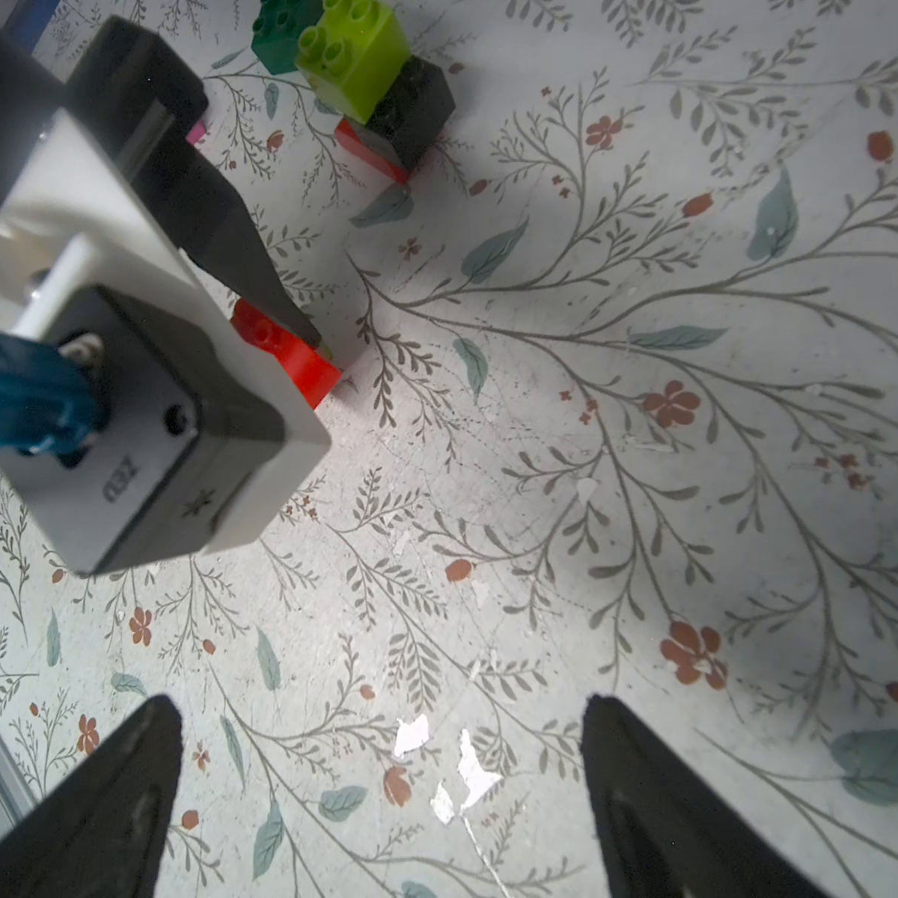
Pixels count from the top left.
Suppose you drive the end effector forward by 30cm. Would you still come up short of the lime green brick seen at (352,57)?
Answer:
nope
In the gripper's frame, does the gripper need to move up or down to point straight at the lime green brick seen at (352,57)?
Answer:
up
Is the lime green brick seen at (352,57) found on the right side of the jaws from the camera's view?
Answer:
nope
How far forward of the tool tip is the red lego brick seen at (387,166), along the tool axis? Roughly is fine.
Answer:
20cm
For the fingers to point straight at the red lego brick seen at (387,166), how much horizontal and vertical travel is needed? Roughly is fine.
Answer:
0cm left, then 9cm up
